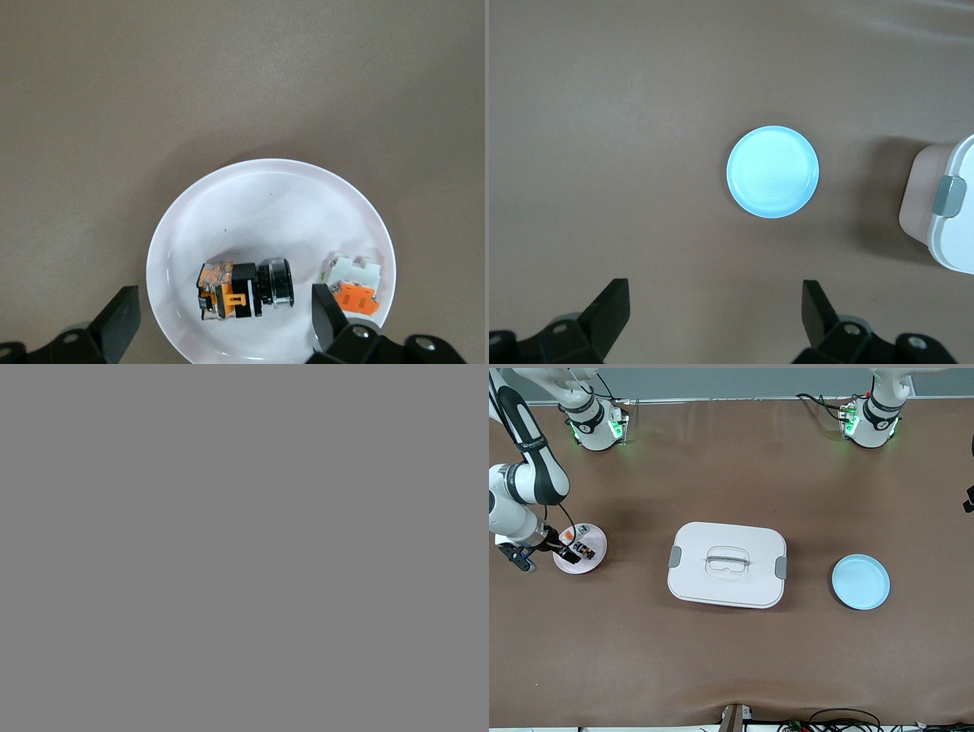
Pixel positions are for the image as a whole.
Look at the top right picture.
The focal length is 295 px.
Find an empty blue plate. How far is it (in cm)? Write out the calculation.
Position in the image: (774, 172)
Endpoints: (726, 172), (818, 172)
Size in pixels = 818 − 726 = 92 px
Actual size ≈ 18.7 cm
Distance from the camera = focal length × actual size ÷ size in pixels = 295 × 18.7 ÷ 92 = 60.0 cm
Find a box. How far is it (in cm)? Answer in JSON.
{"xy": [951, 212], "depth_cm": 46.7}
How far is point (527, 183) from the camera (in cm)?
59.1
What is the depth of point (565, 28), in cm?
55.6
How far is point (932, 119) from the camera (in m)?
0.603
